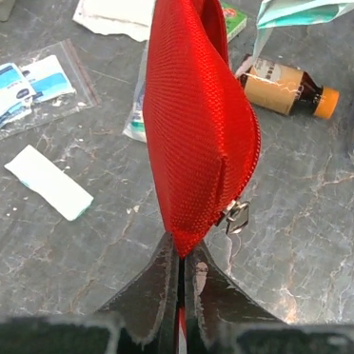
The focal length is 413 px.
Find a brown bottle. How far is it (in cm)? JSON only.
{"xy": [287, 87], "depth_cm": 38.6}
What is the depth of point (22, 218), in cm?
37.1
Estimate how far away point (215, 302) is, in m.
0.083
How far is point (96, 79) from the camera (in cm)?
43.3
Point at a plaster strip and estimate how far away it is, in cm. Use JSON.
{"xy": [48, 182], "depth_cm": 38.1}
